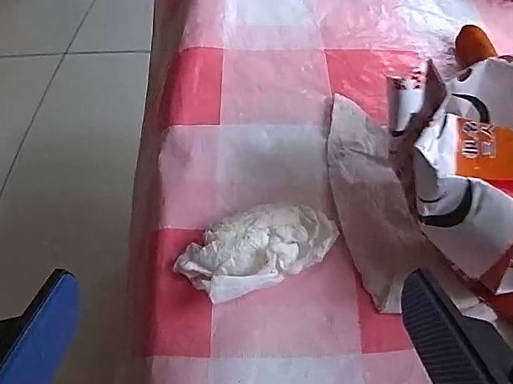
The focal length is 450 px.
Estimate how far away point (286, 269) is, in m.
0.16
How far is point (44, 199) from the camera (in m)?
0.69
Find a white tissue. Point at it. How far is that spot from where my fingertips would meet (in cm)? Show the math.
Where the fingertips would meet: pixel (237, 270), depth ~ 13.1 cm
White tissue: pixel (251, 250), depth ~ 15.7 cm
Forward = object depth - fingertip depth = 15.7 - 13.1 = 2.6 cm
Right of the fingertips ~ 0.5 cm
Down from the fingertips ~ 0.0 cm
Total distance = sqrt(forward**2 + right**2 + down**2) = sqrt(2.6**2 + 0.5**2 + 0.0**2) = 2.6 cm
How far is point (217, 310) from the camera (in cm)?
15.9
